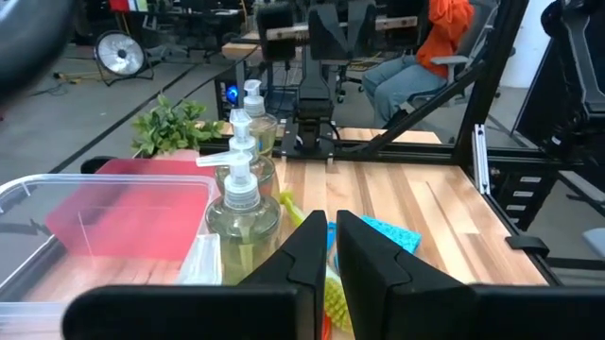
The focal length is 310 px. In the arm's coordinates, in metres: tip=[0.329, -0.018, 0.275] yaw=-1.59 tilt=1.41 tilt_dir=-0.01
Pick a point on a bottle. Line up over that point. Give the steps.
Bottle: at (242, 212)
Going straight down, the gripper lands: below the picture
Gap right in the picture ≈ -0.058 m
Gap up in the picture ≈ 0.098 m
Picture right, in the arm's axes = (cos(yaw), sin(yaw)) = (cos(-1.59), sin(-1.59)) = (-0.019, -1.000)
Picture up, in the arm's axes = (-sin(yaw), cos(yaw)) = (1.000, -0.019)
Move = gap right × picture right + gap up × picture up = -0.058 × (-0.019, -1.000) + 0.098 × (1.000, -0.019) = (0.099, 0.056) m
Goal = tip + move = (0.329, -0.018) + (0.099, 0.056) = (0.428, 0.038) m
Distance to move = √(0.099² + 0.056²) = 0.114 m
Lined up before moving (within 0.02 m)? 0.114 ≥ 0.02, so no
